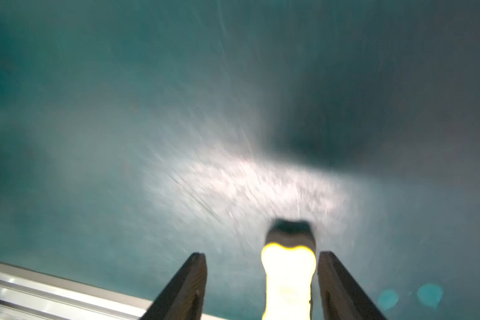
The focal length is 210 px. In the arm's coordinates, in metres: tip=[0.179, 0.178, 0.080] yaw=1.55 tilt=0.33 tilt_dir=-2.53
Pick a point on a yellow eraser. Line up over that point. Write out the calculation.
Yellow eraser: pixel (288, 290)
Going straight down, the gripper lands at: (279, 198)
Error right in the image ≈ 0.009 m
Error up in the image ≈ -0.055 m
Image right, in the arm's axes = (cos(yaw), sin(yaw)) = (cos(1.55), sin(1.55)) = (0.021, 1.000)
Image up, in the arm's axes = (-sin(yaw), cos(yaw)) = (-1.000, 0.021)
Move = error right × image right + error up × image up = 0.009 × (0.021, 1.000) + (-0.055) × (-1.000, 0.021) = (0.055, 0.008) m
Target = tip + move = (0.179, 0.178) + (0.055, 0.008) = (0.234, 0.186) m
Length of the move = √(0.055² + 0.008²) = 0.056 m
Lined up already (within 0.02 m)? 0.056 ≥ 0.02, so no
